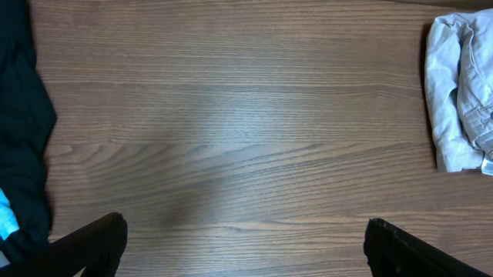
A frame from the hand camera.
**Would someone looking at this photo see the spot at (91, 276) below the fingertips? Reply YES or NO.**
YES.

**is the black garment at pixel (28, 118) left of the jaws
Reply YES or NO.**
YES.

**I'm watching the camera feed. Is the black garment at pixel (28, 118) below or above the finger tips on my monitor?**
Above.

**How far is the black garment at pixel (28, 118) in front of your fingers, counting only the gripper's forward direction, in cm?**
23.1

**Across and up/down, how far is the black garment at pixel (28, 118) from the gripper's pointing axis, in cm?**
28.7 to the left / 4.5 down

